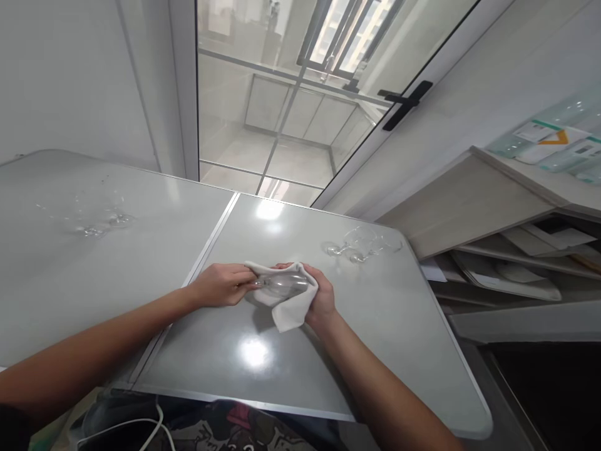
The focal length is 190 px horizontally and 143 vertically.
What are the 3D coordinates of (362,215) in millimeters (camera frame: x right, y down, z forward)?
(250, -55, 882)

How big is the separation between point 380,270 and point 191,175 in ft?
3.299

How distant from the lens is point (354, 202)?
925mm

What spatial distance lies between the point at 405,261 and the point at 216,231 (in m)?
0.548

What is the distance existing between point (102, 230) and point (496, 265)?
1446 millimetres

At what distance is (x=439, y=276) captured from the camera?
2.886ft

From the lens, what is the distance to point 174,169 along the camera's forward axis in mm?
859

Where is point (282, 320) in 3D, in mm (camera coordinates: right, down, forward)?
(-30, 198, 305)

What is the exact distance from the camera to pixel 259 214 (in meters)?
3.378

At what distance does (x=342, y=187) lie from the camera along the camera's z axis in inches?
39.99

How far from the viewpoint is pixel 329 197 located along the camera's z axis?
107.7 cm

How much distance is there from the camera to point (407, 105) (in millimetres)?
716

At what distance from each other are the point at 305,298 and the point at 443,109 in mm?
820

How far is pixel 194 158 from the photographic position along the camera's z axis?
2.867 ft

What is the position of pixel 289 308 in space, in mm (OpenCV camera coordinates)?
(-19, 178, 316)

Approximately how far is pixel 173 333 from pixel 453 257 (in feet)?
3.481

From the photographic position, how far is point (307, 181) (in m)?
2.090
